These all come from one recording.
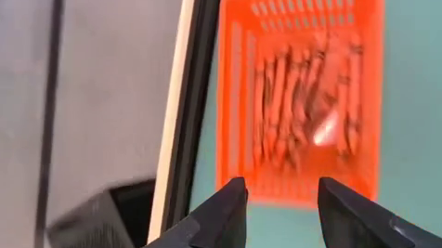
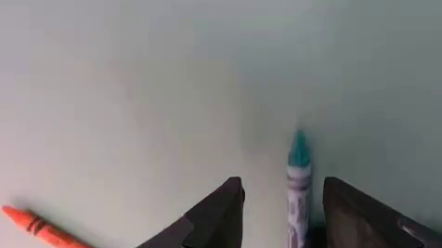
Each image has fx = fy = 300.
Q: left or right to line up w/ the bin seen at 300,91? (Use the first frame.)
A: right
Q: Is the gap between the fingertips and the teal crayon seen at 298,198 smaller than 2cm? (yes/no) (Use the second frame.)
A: no
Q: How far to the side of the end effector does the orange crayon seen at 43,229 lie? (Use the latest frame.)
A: 15.5cm to the left
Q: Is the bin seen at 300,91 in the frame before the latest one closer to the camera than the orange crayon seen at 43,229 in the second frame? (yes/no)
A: no
